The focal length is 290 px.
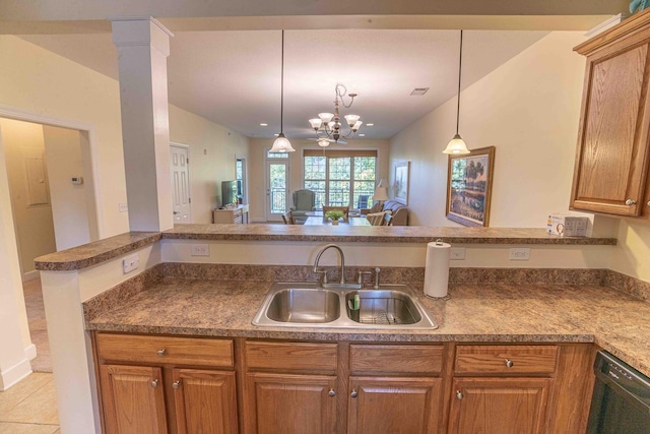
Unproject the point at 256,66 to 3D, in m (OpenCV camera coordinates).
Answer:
(-0.70, -1.53, 2.97)

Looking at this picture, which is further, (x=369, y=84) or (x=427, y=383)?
(x=369, y=84)

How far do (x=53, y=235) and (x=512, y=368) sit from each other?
5.91 meters

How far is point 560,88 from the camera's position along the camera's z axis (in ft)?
6.79

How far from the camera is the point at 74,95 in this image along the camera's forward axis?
2.84 metres

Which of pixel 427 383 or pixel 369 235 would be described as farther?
pixel 369 235

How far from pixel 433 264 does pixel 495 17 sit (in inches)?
55.1

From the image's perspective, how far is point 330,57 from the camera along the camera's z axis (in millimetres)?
2727

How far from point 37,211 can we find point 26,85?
2723 mm

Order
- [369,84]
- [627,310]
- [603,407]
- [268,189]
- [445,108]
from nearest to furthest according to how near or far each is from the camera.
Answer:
1. [603,407]
2. [627,310]
3. [369,84]
4. [445,108]
5. [268,189]

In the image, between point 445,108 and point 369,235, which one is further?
point 445,108

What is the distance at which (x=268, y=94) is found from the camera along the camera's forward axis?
397 cm

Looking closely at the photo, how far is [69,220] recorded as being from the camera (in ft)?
11.0

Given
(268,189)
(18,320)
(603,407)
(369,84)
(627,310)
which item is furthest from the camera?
(268,189)

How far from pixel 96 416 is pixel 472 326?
1.75 m

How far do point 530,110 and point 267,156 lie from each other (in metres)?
7.74

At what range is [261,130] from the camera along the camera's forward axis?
24.4 ft

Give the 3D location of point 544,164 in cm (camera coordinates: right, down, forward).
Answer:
(168, -40, 223)

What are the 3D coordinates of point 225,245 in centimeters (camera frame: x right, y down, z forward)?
(-61, 18, 180)

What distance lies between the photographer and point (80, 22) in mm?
1671

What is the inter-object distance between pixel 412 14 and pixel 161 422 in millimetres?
2389

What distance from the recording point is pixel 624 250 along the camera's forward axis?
167cm

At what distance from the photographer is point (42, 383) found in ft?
7.09
